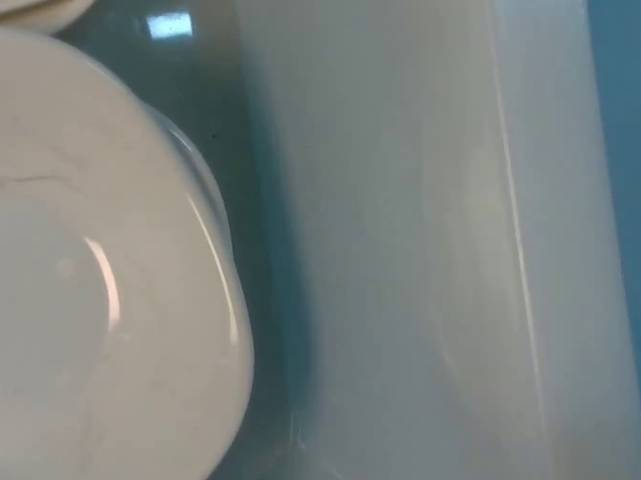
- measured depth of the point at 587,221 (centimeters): 13.2
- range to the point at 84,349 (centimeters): 21.6
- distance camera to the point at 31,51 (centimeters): 19.6
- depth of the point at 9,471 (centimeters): 21.0
